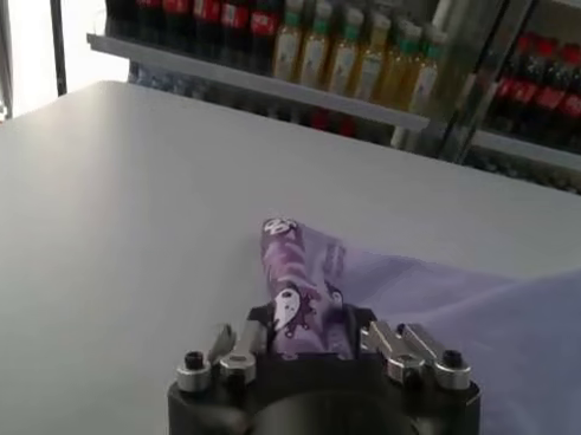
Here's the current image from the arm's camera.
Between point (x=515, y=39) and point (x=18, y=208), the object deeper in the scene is point (x=515, y=39).
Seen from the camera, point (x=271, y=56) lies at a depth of 99 cm.
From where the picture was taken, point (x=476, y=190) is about 48 cm away.
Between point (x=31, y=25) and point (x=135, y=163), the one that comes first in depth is point (x=135, y=163).
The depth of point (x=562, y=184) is 130 cm.
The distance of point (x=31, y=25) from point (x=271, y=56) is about 124 cm.
